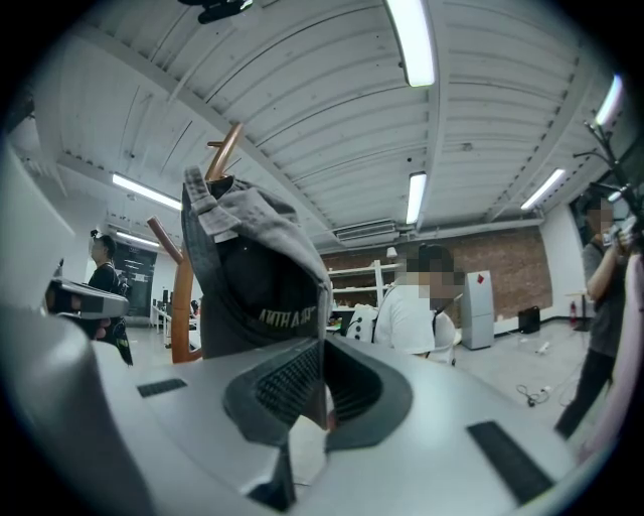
| the cap at 252,292 distance from lens | 0.4 ft |
| estimated depth of the point at 333,346 | 0.3 ft |
| the point at 183,305 camera depth | 0.6 ft |
| viewer distance to the point at 398,255 | 10.8 ft |
| farther from viewpoint the point at 270,294 vs the point at 311,220 | the point at 311,220 |
| the point at 344,235 distance from lens | 11.4 ft |
